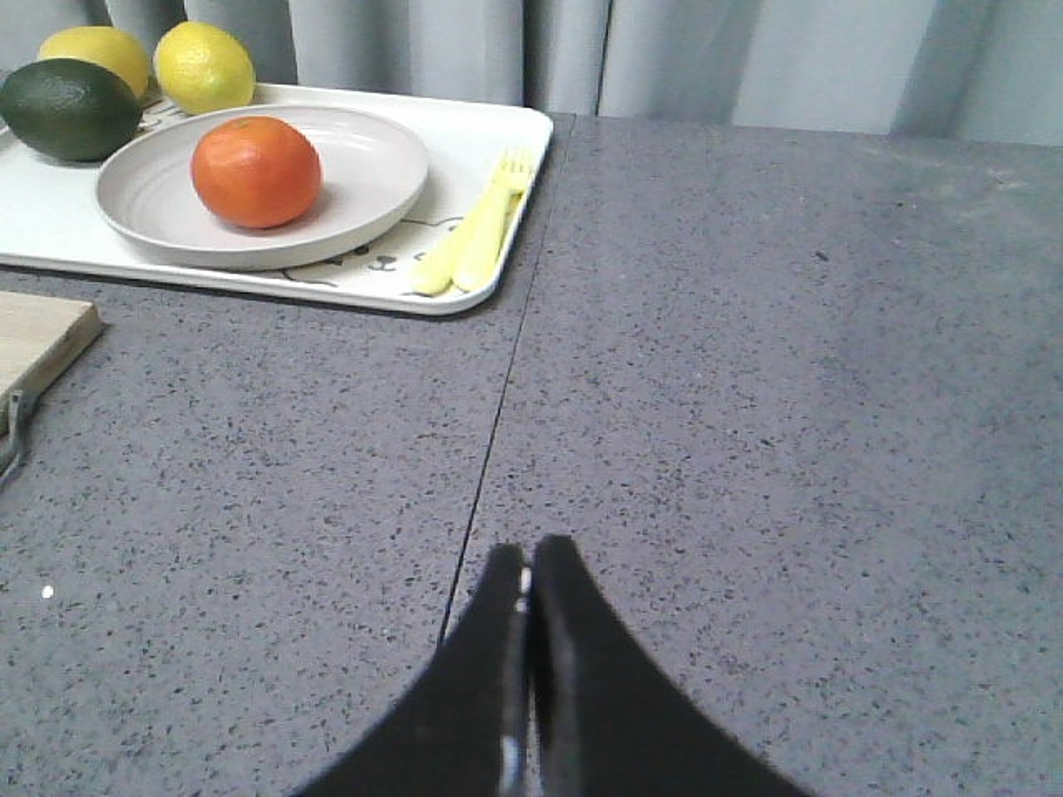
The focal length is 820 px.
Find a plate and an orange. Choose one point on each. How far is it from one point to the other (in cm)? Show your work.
Plate: at (374, 161), depth ≈ 57.5 cm
Orange: at (256, 166), depth ≈ 46.0 cm
Gap across the image ≈ 5.6 cm
Depth gap = 57.5 - 46.0 = 11.5 cm
Straight-line distance = sqrt(gap across the image^2 + depth gap^2) = sqrt(5.6^2 + 11.5^2) = 12.8 cm
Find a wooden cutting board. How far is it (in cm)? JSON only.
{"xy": [45, 331], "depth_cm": 40.0}
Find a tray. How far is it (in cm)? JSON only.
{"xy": [53, 228], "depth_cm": 50.2}
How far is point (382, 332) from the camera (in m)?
0.432
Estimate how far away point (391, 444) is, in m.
0.366
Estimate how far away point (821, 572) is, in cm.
31.7
